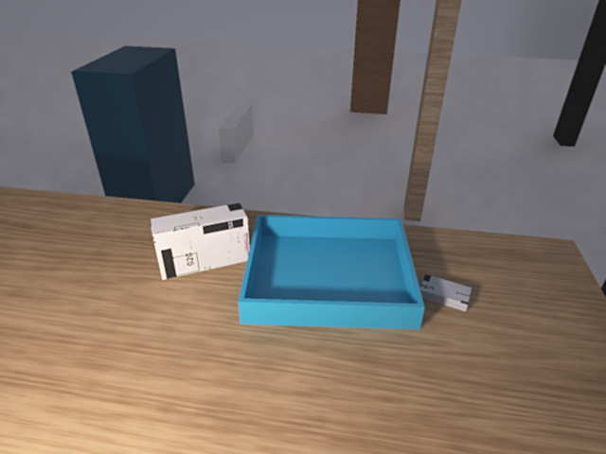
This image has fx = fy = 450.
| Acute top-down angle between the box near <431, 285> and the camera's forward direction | 64° |
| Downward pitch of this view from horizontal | 34° |
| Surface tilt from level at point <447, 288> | 0° |
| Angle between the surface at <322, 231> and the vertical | 0° |
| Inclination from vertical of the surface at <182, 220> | 90° |
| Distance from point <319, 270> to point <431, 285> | 17.4 centimeters |
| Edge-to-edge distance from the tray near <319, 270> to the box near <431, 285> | 0.8 centimeters |
